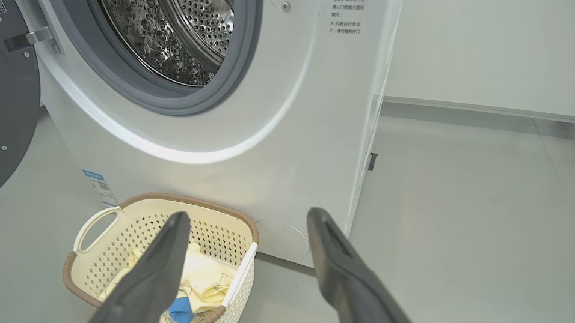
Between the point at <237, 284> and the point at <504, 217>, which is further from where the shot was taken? The point at <504, 217>.
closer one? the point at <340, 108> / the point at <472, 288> The point at <340, 108>.
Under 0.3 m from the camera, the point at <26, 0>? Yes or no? No.
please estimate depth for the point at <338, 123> 0.353 m.
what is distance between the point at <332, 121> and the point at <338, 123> 0.007 m.
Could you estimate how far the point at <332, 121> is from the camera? 0.353 m.
